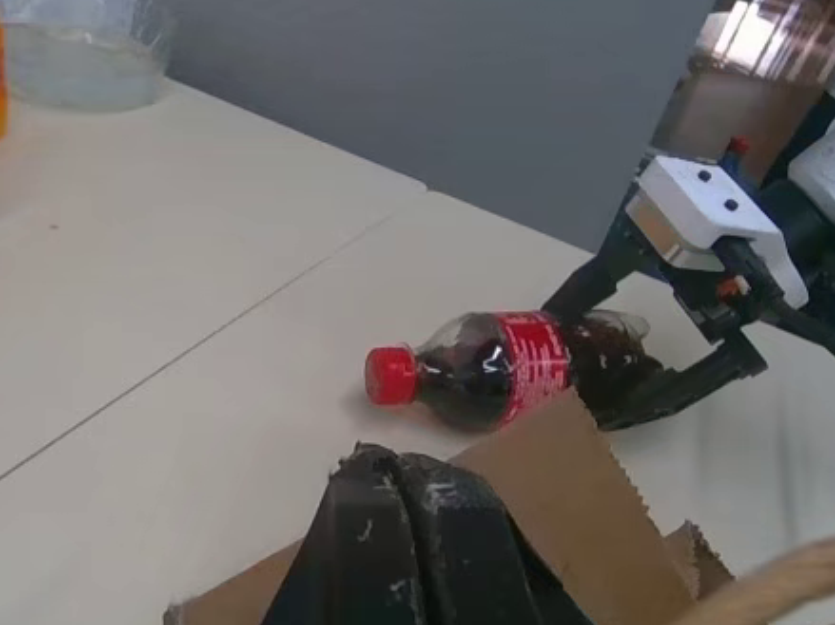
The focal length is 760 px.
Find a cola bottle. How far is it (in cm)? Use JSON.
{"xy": [489, 365], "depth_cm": 35.9}
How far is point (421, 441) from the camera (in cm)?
38.9
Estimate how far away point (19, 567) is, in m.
0.285
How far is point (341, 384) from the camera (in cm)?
41.6
